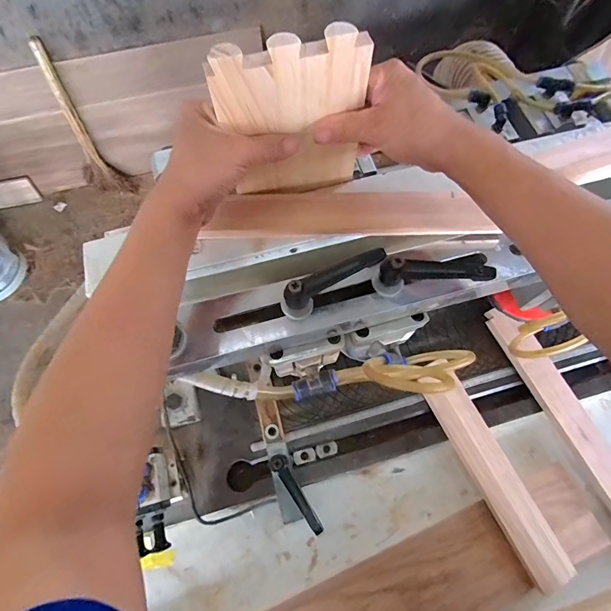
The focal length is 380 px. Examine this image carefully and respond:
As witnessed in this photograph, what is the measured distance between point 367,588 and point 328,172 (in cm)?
46.7

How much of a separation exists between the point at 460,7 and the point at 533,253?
66.29 inches

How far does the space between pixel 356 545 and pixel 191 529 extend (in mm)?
204

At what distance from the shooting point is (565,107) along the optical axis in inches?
19.95

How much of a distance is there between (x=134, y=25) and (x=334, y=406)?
144.2 centimetres

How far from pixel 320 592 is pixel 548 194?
45.3cm

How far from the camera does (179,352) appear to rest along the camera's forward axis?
0.336 m

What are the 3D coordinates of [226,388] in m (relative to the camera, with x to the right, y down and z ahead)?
(-0.085, 0.088, 0.403)

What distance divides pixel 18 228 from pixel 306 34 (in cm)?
142.9

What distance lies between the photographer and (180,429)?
467 mm

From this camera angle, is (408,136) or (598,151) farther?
(598,151)

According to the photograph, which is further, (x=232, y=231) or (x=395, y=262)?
(x=232, y=231)

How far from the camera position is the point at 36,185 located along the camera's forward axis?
1.582 m

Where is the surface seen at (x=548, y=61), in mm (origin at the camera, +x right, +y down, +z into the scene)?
(936, -940, 1449)

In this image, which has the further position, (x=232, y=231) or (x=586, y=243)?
(x=232, y=231)

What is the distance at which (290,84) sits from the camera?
27.6 cm

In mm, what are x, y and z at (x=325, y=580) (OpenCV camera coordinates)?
(23, 316, 432)

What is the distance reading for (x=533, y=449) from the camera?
49.9 centimetres

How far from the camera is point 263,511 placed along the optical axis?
1.552 ft

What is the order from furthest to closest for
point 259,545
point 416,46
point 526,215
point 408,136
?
1. point 416,46
2. point 259,545
3. point 408,136
4. point 526,215

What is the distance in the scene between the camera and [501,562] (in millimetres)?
439

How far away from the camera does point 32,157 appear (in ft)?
4.956

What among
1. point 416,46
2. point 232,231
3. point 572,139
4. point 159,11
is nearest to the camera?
point 232,231
